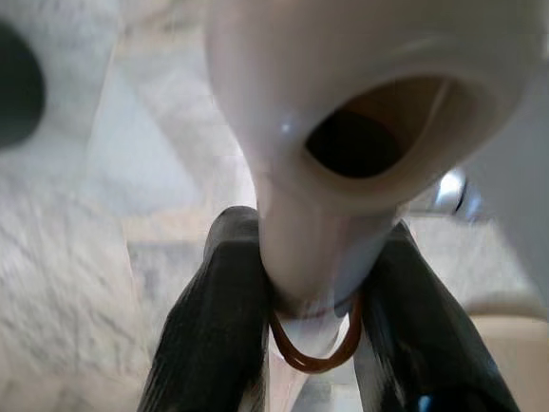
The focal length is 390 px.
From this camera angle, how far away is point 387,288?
0.06 m

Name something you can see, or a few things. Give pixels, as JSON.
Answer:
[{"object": "white handle", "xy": [350, 163]}]

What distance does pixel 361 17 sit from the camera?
60 millimetres

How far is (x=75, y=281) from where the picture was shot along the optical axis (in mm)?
872

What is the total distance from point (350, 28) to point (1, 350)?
3.845 ft

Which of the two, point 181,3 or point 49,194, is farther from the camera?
point 49,194

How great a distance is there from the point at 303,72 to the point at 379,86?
0.058 feet

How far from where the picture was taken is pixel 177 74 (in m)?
0.68

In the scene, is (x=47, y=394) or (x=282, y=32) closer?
(x=282, y=32)

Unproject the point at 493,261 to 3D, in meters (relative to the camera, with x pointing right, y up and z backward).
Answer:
(0.418, -0.106, -0.738)

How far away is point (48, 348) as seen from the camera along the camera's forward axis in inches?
36.76

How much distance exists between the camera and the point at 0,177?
2.745ft

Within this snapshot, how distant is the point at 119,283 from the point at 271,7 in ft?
2.88

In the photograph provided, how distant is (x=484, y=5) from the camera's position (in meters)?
0.06

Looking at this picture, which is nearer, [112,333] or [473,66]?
[473,66]

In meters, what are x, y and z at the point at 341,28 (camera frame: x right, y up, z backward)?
(0.011, 0.028, -0.060)

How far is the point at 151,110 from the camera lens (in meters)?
0.71

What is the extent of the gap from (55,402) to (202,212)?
0.61 m
